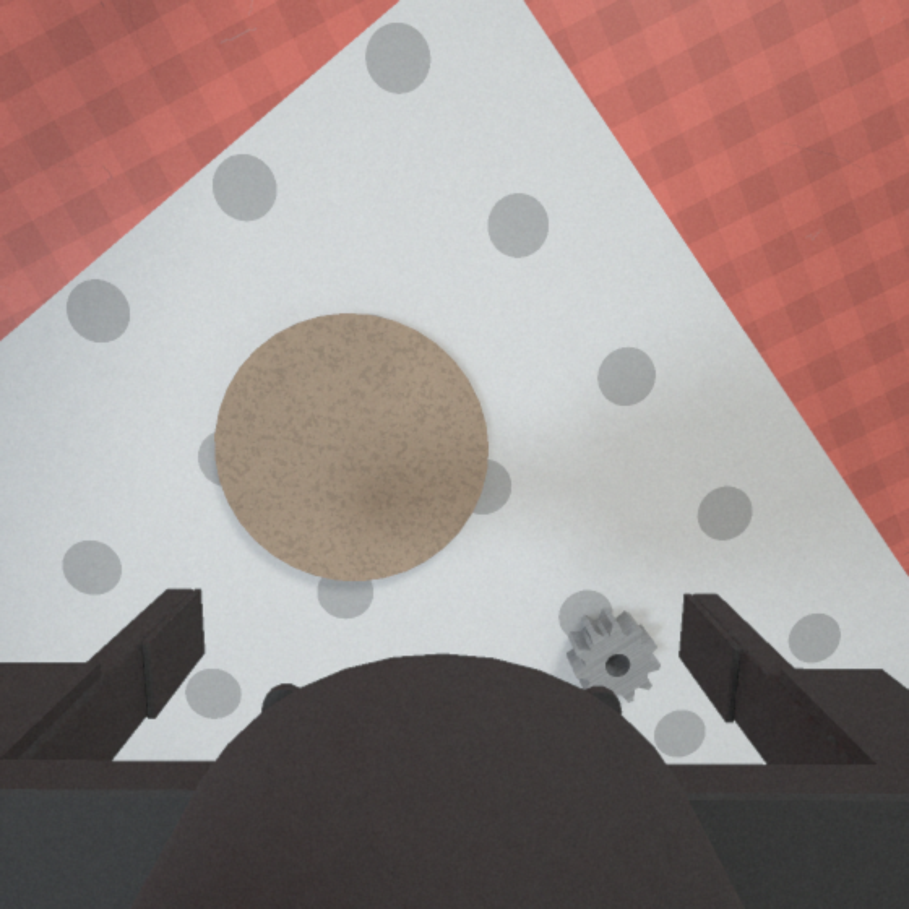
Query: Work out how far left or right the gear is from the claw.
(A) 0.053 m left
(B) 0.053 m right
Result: B
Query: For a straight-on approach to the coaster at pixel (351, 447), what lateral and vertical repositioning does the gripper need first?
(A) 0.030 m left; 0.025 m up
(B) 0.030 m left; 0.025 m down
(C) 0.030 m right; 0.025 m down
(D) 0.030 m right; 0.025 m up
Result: A
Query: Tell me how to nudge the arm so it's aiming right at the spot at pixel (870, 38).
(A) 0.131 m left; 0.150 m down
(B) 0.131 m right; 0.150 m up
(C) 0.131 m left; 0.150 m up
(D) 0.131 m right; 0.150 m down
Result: B
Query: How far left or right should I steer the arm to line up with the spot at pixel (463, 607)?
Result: 0.006 m right
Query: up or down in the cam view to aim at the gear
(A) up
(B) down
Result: B
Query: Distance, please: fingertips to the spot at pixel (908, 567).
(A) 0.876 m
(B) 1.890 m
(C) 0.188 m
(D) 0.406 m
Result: C
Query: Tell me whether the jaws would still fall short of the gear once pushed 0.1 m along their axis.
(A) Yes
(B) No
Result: B
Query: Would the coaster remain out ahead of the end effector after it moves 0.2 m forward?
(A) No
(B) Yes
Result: A
